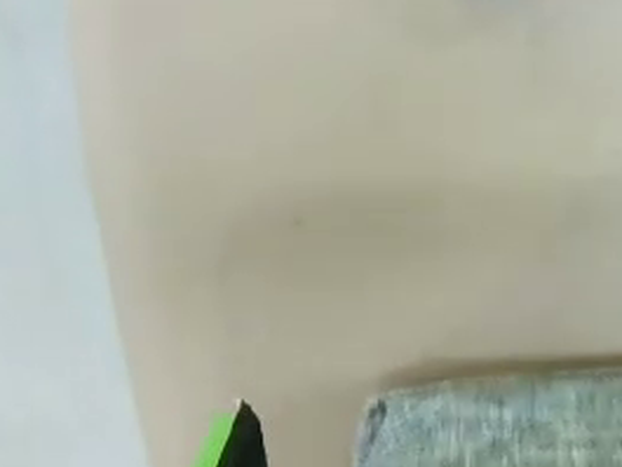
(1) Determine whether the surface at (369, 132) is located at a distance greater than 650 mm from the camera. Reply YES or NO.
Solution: NO
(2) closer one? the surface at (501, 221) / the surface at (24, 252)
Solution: The surface at (501, 221)
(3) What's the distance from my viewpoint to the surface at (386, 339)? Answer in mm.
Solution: Approximately 303 mm
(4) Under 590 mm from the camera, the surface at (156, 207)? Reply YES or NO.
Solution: YES
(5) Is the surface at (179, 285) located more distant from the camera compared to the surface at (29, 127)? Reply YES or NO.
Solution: NO
